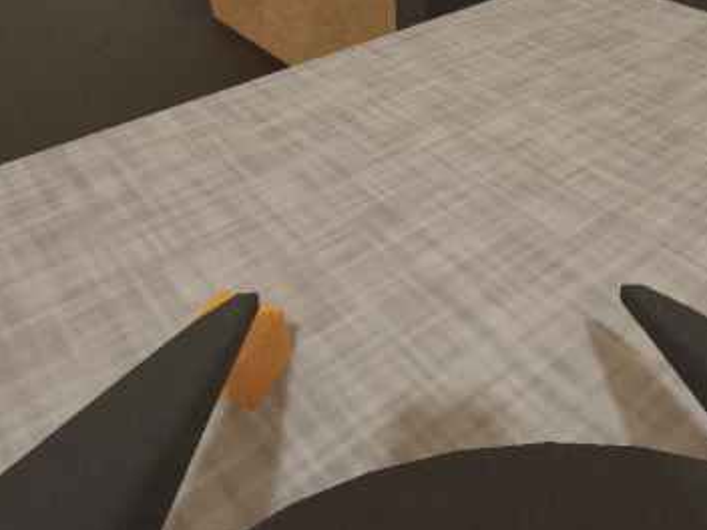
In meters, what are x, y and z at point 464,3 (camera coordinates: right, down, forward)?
(0.285, -0.668, 1.507)

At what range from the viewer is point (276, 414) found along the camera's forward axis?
176 millimetres

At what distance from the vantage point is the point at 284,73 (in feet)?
1.094

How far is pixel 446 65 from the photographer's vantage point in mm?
332

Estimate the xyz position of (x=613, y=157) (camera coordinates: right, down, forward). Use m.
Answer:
(0.115, -0.047, 0.258)

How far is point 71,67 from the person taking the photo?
7.187 feet

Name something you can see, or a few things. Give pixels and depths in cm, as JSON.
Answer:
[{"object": "cube", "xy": [256, 354], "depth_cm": 16.9}]

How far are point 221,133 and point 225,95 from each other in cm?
3.8

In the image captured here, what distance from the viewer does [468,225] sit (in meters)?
0.231

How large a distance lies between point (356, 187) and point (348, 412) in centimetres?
10.8

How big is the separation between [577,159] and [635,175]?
0.083 ft

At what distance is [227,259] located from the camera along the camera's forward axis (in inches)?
8.87

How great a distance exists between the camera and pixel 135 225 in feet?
0.797

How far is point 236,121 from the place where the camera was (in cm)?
29.8
